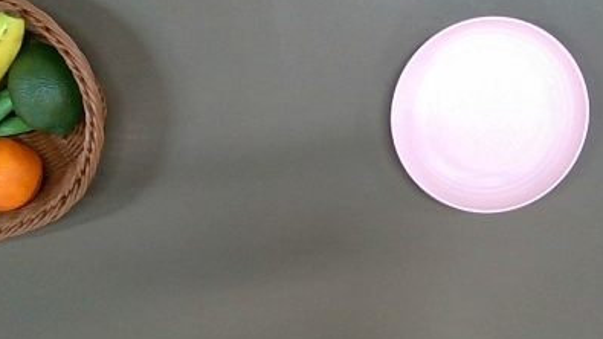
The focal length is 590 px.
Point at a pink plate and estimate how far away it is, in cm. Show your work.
Location: (489, 100)
Opposite edges: (391, 114), (588, 114)
Apparent size = 588 - 391 = 197 px
Physical size ≈ 19.9 cm
Depth = focal length × physical size / apparent size = 590 × 19.9 / 197 = 59.6 cm
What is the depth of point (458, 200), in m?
0.619
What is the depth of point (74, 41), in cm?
55.2
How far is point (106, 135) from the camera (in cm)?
63.4
